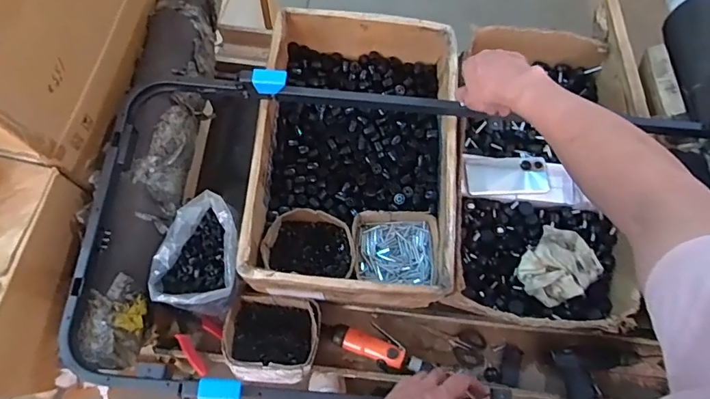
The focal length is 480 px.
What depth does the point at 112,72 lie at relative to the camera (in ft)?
2.655

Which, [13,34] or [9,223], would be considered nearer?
[13,34]

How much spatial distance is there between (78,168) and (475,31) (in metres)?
0.781

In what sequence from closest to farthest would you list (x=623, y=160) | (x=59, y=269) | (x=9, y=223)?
(x=623, y=160)
(x=9, y=223)
(x=59, y=269)

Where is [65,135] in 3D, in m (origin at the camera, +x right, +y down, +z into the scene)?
(-0.437, -0.097, 0.718)

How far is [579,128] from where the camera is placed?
0.518m

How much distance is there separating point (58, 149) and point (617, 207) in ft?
2.458

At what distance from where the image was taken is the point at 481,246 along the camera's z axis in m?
0.902

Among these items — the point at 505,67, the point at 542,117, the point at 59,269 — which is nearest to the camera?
the point at 542,117

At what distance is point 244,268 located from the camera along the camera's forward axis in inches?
29.32

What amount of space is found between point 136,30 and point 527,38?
0.742 m

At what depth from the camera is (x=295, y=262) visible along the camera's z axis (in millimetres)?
886

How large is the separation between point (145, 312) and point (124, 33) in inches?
18.90

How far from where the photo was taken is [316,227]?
0.912 metres

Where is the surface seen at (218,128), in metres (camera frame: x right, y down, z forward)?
(-0.309, -0.162, 1.076)

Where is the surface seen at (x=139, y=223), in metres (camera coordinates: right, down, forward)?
(-0.347, 0.038, 0.766)

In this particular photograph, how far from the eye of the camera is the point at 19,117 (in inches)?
24.47

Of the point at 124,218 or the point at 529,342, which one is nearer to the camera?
the point at 124,218

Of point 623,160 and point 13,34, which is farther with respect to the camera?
point 13,34

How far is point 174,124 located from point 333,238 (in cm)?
34.7

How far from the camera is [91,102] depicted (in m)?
0.770

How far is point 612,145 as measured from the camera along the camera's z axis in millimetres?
484

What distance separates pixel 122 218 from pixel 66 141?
141 mm
